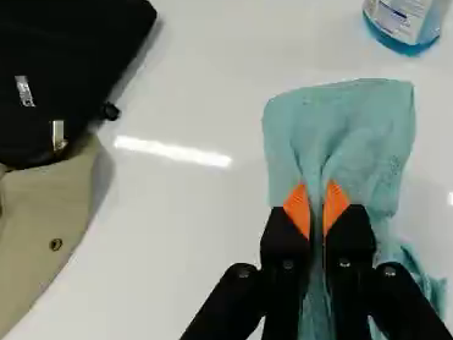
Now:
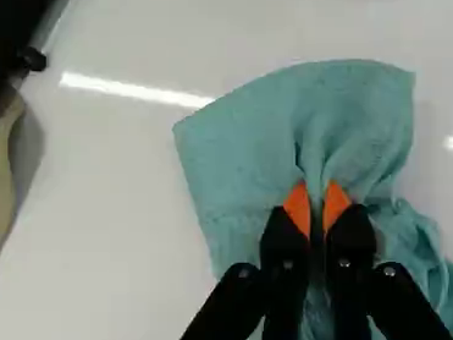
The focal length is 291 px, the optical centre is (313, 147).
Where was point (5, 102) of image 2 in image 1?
[81, 144]
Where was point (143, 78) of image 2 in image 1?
[192, 128]
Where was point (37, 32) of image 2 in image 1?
[113, 91]
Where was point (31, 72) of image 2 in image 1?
[106, 121]
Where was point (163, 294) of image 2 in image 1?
[202, 290]
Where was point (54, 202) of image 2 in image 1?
[118, 219]
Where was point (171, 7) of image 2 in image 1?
[214, 78]
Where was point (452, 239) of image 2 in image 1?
[427, 247]
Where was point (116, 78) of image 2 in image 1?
[171, 128]
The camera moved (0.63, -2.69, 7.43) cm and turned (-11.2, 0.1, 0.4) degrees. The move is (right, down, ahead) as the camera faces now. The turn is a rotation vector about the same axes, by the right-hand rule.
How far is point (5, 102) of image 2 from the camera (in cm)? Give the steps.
Same point in image 1: (81, 144)
Lens distortion: too large to triangulate
Depth by eye ≈ 24.7 cm
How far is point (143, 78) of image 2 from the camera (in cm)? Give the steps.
Same point in image 1: (192, 128)
Lens distortion: small
Without the rotation = (192, 128) rotated by (11.2, -0.1, -0.4) degrees = (187, 70)
Shift in x = 187 - 143 = 44 px
Pixels from centre = 187 - 313 = -126 px
Depth = (focal length × move right - pixels from centre × move ahead) / shift = (291 × 0.63 - (-126) × 7.43) / 44 = (183.33 - (-936.18)) / 44 = 1119.51 / 44 = 25.4 cm
